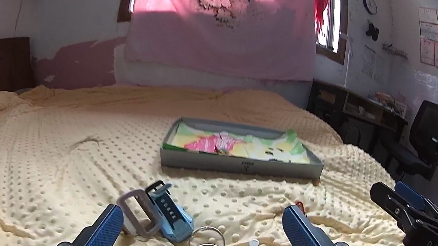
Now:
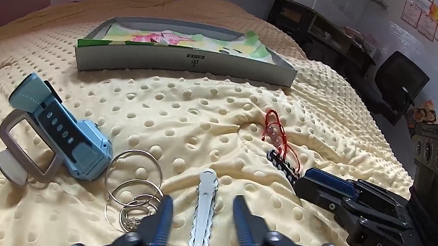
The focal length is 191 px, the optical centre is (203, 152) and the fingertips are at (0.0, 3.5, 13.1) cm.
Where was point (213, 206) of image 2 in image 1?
out of view
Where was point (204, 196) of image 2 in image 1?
out of view
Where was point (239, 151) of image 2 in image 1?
[273, 230]
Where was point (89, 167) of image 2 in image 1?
[181, 233]
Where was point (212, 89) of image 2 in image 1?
[258, 188]
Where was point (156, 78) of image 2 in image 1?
[220, 180]
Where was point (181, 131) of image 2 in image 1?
[238, 217]
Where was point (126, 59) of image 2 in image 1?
[198, 163]
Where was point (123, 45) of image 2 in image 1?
[197, 154]
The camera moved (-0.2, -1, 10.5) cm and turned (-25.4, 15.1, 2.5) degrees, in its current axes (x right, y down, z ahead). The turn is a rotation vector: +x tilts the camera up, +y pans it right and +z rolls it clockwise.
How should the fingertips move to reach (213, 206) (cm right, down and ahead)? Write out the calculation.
In image 1: out of view, so can't triangulate
Depth: about 12.6 cm
Right of the camera = (x - centre x) * depth / focal length = (213 - 203) * 12.6 / 191 = 0.7 cm
Down from the camera = (y - centre y) * depth / focal length = (206 - 152) * 12.6 / 191 = 3.6 cm
Offset = (right, down, depth) - fingertips = (0.7, 3.6, 12.6) - (0.0, 3.5, 13.1) = (0.7, 0.1, -0.5) cm
Between the fingers? yes
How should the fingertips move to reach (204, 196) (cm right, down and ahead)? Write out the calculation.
In image 1: out of view, so can't triangulate
Depth: about 13.0 cm
Right of the camera = (x - centre x) * depth / focal length = (204 - 203) * 13.0 / 191 = 0.1 cm
Down from the camera = (y - centre y) * depth / focal length = (196 - 152) * 13.0 / 191 = 3.0 cm
Offset = (right, down, depth) - fingertips = (0.1, 3.0, 13.0) - (0.0, 3.5, 13.1) = (0.1, -0.5, -0.1) cm
Between the fingers? yes
